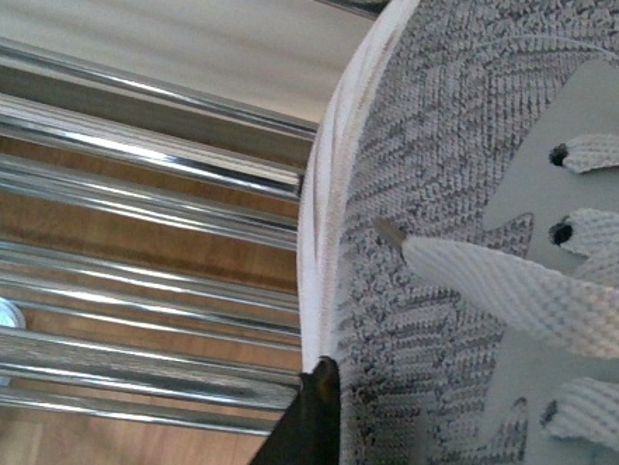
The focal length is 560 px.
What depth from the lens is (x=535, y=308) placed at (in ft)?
0.22

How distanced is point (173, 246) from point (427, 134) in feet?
1.98

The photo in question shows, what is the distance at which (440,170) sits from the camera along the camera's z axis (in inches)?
3.73

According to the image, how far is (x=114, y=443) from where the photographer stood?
0.67 m

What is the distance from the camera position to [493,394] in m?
0.07

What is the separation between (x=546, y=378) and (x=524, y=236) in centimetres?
2.2

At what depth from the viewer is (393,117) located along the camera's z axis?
0.340 ft

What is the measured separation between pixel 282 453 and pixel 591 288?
0.04m

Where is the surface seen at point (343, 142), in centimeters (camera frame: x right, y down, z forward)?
(0.7, -1.8, 11.7)

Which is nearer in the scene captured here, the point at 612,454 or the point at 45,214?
the point at 612,454

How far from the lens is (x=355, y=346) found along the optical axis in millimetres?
94

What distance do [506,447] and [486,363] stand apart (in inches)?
0.43

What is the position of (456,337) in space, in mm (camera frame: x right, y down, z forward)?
(21, 15, 79)

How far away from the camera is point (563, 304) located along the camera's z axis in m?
0.07

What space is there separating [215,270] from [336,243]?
58.7 cm

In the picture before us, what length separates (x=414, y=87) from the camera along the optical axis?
0.10m

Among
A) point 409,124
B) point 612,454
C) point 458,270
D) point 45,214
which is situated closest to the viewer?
point 612,454

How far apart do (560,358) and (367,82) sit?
0.231ft

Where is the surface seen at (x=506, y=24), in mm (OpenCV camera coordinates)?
(35, -37, 100)

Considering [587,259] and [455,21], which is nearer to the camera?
[587,259]

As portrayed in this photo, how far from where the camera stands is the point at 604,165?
0.08 metres

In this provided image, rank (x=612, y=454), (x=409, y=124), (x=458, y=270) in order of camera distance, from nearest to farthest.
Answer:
(x=612, y=454) → (x=458, y=270) → (x=409, y=124)
